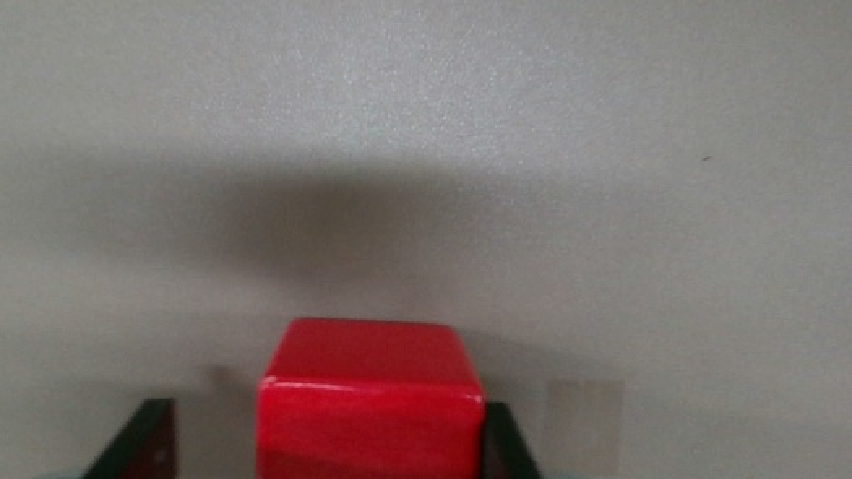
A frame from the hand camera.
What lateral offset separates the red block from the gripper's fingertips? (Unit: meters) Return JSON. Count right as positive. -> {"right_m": 0.011}
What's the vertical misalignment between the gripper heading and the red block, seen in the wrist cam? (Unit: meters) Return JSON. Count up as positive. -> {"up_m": 0.017}
